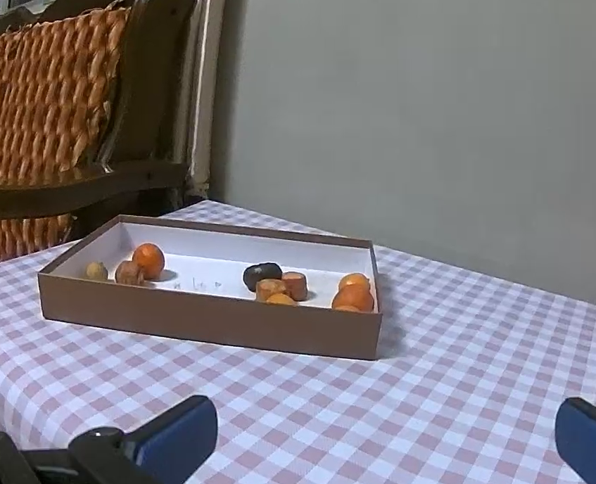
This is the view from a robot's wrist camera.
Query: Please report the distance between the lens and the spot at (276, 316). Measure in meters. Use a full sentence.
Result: The spot at (276, 316) sits 0.449 m from the camera.
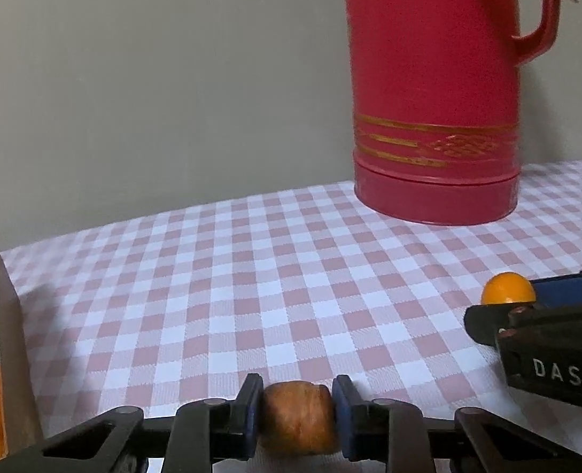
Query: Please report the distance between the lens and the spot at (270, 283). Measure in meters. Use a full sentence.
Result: The spot at (270, 283) sits 0.252 m from the camera.
